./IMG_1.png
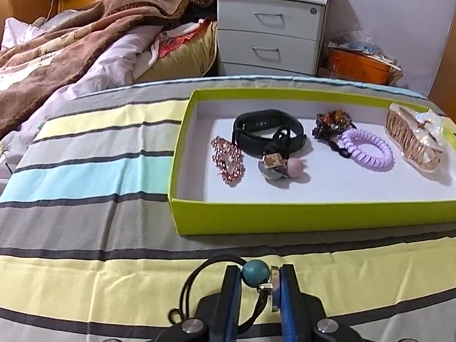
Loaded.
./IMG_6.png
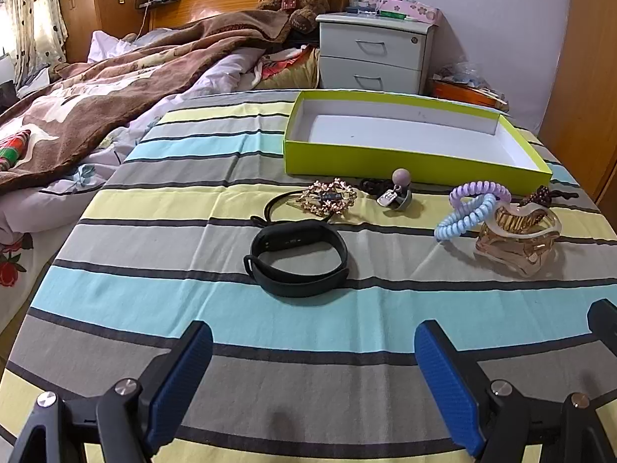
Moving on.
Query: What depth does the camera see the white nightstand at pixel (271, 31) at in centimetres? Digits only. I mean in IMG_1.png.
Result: 83.0
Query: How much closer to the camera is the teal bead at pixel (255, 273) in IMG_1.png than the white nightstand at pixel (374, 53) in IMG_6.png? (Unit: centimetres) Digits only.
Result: 80.1
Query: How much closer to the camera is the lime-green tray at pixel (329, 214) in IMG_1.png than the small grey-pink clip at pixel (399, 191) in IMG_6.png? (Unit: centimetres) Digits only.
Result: 6.8
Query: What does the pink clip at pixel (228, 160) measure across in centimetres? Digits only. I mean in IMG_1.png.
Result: 2.5
